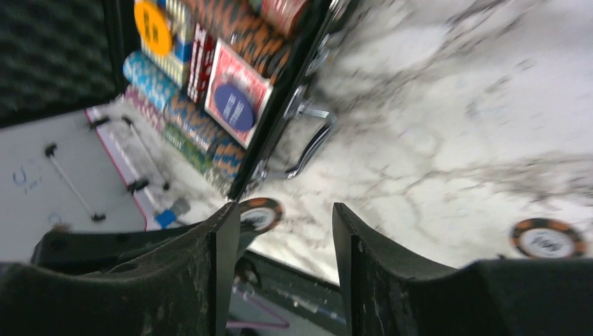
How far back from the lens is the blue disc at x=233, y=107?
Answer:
about 27.4 centimetres
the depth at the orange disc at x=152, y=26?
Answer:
about 27.2 centimetres
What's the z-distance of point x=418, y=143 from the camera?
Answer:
about 22.3 centimetres
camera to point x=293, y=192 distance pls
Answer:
about 35.5 centimetres
